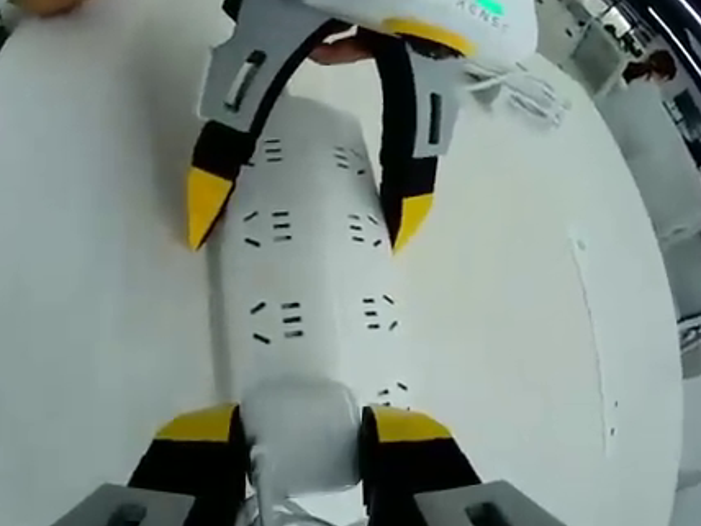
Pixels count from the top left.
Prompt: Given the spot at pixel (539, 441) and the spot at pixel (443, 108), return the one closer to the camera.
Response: spot at pixel (443, 108)

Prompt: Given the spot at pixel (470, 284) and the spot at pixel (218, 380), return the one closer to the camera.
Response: spot at pixel (218, 380)

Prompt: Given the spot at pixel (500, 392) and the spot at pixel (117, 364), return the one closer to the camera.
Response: spot at pixel (117, 364)

